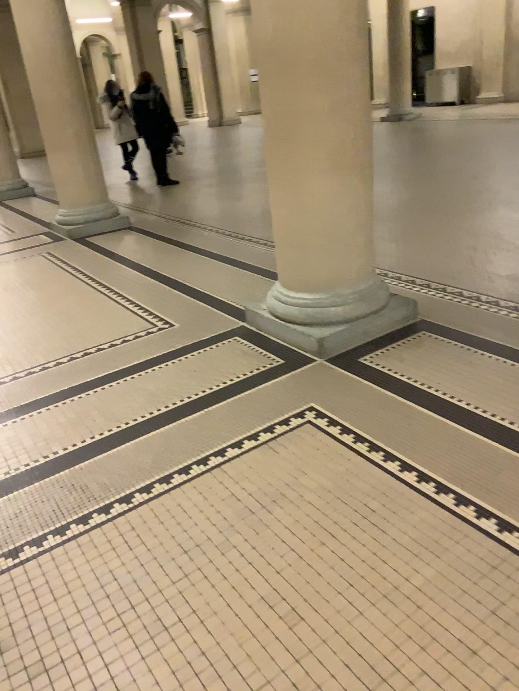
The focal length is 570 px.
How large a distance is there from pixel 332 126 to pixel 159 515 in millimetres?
1901

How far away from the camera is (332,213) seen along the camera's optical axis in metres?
2.90

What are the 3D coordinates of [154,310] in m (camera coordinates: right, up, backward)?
(-0.71, 0.19, -3.90)

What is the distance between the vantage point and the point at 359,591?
1.61m

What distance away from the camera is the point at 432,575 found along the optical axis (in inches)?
64.3

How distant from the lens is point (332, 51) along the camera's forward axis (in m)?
2.60

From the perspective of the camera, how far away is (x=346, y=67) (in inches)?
104

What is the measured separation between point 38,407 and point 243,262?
2313 mm

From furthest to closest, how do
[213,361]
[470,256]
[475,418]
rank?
[470,256], [213,361], [475,418]

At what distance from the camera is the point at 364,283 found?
3.23 meters

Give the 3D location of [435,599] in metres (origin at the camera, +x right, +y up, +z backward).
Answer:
(0.48, -0.71, -1.56)

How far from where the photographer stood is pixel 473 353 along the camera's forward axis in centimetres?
284

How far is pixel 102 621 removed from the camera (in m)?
1.62

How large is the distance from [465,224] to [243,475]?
11.6 feet

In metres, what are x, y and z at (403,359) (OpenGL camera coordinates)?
(0.72, -0.10, -2.86)

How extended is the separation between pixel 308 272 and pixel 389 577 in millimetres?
1762

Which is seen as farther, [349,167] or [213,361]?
[213,361]

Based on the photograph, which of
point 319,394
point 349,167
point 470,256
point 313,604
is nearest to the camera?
point 313,604

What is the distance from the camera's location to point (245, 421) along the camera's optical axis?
249cm

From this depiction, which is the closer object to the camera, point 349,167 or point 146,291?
point 349,167

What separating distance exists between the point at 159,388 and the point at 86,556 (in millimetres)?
1100

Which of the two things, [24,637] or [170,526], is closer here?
[24,637]

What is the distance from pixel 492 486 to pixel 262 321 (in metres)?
1.81
